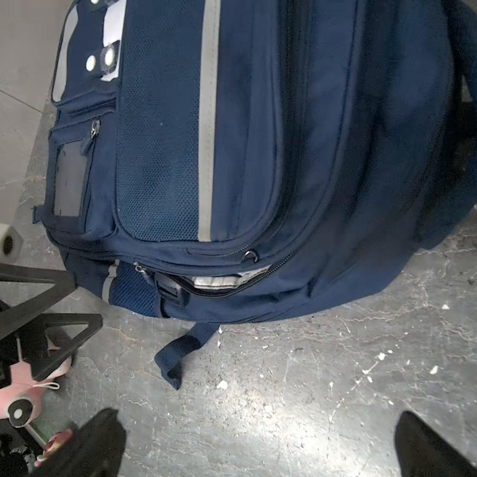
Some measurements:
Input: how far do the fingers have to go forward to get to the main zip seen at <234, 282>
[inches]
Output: 4.6
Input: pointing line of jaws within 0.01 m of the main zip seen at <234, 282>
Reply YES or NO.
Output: NO
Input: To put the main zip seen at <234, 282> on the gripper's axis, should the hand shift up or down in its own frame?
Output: down
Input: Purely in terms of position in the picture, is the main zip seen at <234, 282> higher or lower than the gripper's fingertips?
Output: higher
